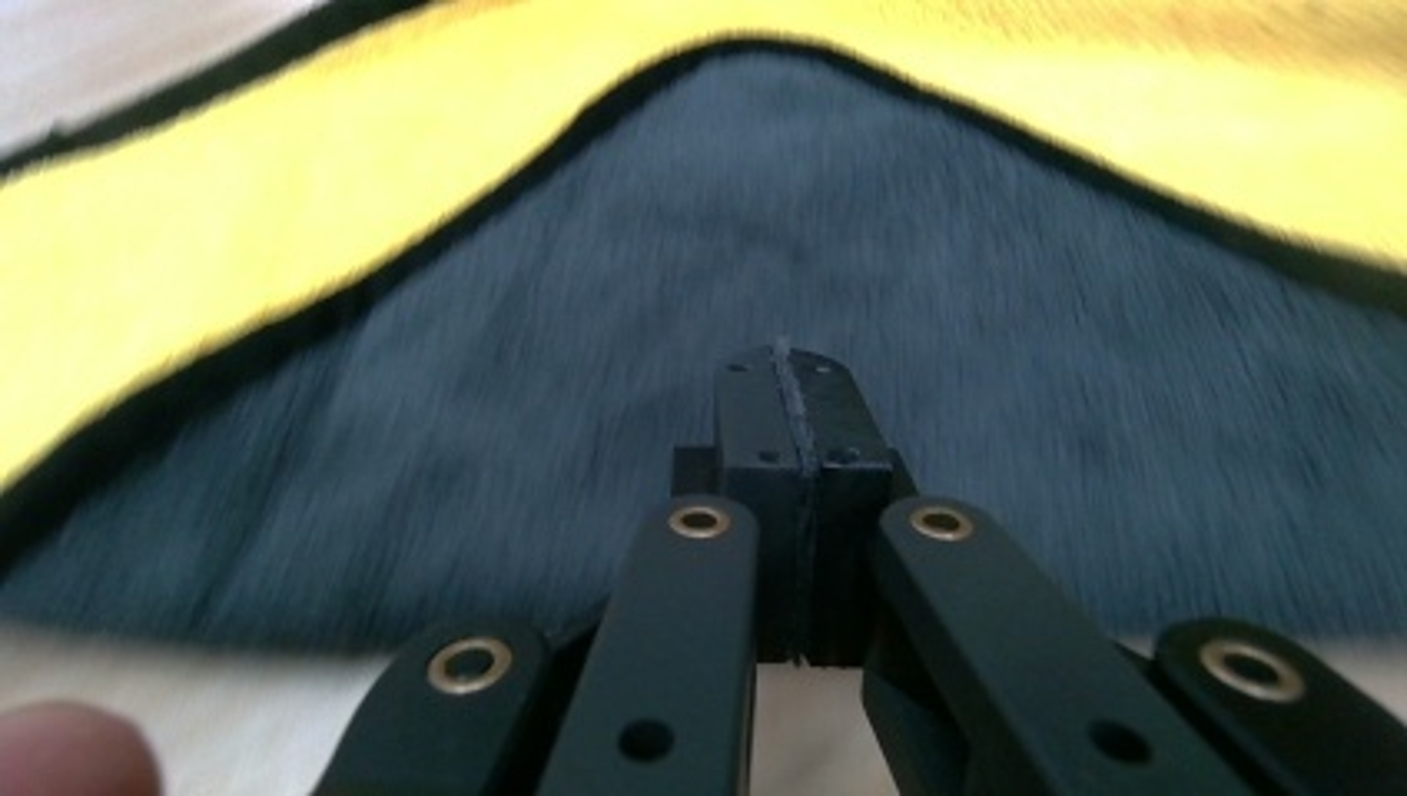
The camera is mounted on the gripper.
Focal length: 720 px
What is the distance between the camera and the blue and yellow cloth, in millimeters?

Around 150 millimetres.

